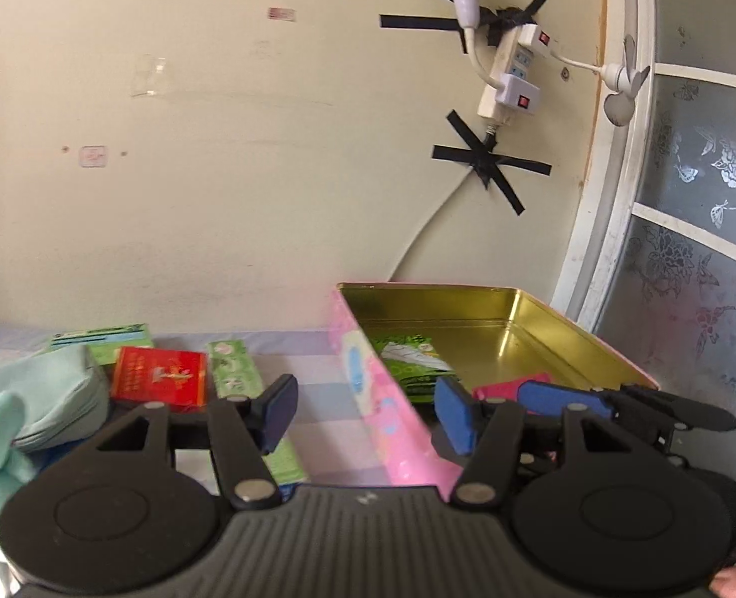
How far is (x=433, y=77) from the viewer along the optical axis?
0.409 m

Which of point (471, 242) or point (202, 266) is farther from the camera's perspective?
point (471, 242)

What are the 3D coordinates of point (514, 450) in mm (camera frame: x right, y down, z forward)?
(33, 34, 74)

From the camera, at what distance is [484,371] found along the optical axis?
444 millimetres

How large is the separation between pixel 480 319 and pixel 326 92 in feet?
1.288

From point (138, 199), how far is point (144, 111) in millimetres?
99

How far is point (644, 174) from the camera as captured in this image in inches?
19.75

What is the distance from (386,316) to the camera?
512mm

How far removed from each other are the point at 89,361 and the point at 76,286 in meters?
0.180

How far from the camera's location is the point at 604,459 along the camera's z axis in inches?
2.44

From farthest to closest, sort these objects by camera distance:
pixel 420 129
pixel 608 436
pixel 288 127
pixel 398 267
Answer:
pixel 398 267 > pixel 420 129 > pixel 288 127 > pixel 608 436

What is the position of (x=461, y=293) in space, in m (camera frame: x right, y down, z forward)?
(0.136, -0.008, 0.533)

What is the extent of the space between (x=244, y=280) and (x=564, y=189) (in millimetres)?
537

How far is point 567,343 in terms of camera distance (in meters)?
0.464

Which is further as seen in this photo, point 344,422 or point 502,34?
point 502,34

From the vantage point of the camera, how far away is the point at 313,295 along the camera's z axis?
1.572ft

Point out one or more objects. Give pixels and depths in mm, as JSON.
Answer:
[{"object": "red packet", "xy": [159, 376], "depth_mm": 285}, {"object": "striped bedsheet", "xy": [320, 399], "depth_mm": 352}, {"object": "pink tin", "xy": [390, 403], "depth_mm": 273}]

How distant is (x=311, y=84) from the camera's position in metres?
0.365
